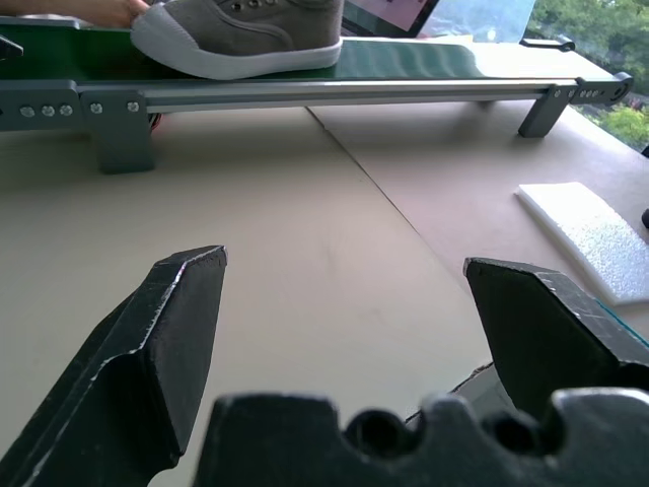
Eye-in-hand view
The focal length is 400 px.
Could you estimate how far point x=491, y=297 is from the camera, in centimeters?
9.2 centimeters
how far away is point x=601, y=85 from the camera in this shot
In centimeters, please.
44.4 centimeters
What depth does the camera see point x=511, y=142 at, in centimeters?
47.3 centimeters
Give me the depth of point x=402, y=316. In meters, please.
0.269 meters
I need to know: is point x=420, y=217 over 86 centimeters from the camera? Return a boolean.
False
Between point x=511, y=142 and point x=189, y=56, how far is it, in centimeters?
37.3 centimeters
